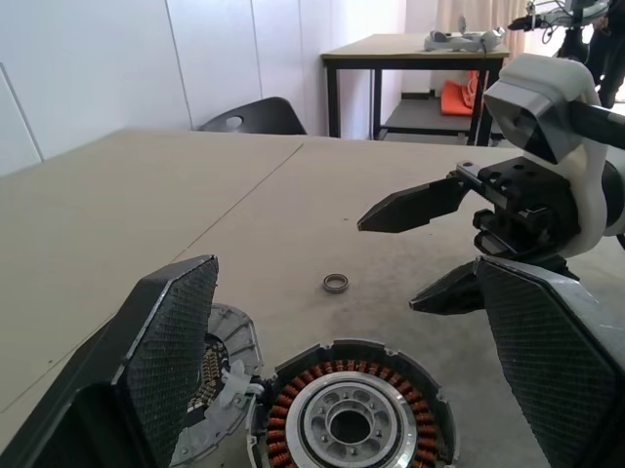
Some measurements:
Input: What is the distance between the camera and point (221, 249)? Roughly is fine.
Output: Its depth is about 35 cm.
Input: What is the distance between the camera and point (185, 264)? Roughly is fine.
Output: Its depth is about 9 cm.
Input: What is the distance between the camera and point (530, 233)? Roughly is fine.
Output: Its depth is about 20 cm.
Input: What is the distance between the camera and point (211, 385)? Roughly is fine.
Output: Its depth is about 19 cm.
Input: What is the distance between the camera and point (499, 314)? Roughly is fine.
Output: Its depth is about 9 cm.
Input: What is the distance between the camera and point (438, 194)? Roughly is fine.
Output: Its depth is about 25 cm.
